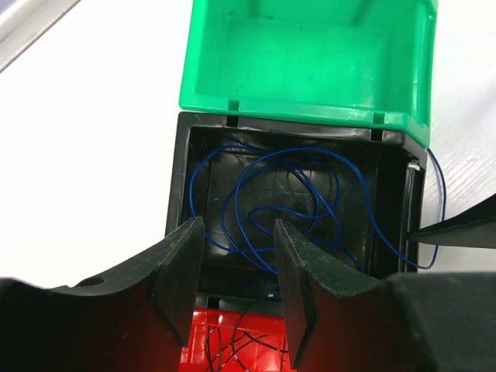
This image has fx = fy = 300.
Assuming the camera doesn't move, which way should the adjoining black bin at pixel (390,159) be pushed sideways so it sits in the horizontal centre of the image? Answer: Left
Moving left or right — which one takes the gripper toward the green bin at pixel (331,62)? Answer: Right
